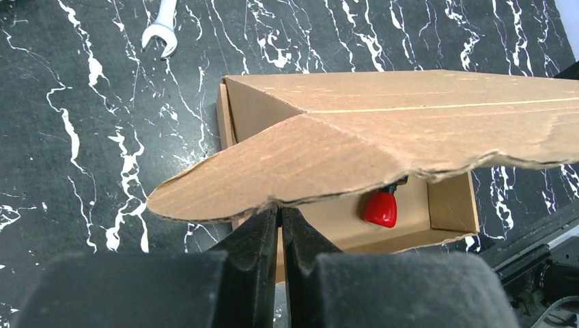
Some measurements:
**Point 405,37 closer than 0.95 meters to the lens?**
Yes.

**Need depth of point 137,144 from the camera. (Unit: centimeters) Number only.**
28.8

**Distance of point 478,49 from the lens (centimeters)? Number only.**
43.9

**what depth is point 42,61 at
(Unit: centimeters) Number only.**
27.2

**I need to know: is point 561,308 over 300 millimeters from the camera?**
Yes.

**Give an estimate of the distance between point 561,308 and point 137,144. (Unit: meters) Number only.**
0.576

